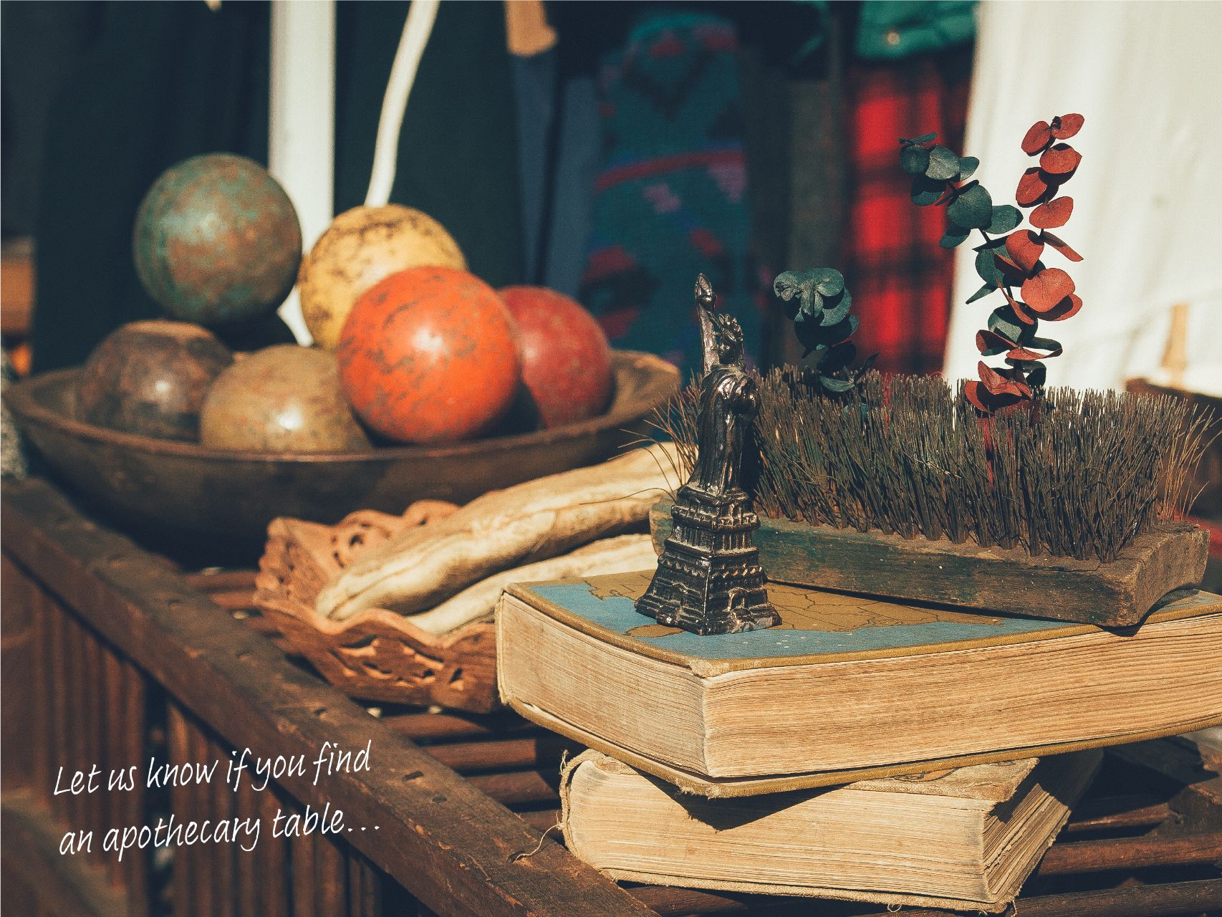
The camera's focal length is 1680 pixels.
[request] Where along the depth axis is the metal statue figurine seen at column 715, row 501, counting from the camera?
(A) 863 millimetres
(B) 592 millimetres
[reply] (B) 592 millimetres
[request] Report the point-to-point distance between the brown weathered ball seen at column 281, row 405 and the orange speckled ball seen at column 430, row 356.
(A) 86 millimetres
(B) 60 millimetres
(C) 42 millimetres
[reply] (A) 86 millimetres
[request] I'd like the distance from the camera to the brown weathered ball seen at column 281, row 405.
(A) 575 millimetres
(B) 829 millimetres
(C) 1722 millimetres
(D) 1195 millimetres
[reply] (B) 829 millimetres
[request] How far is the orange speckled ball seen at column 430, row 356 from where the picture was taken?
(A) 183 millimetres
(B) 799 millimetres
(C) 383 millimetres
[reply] (B) 799 millimetres
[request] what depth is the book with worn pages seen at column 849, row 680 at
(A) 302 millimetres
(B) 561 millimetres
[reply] (B) 561 millimetres
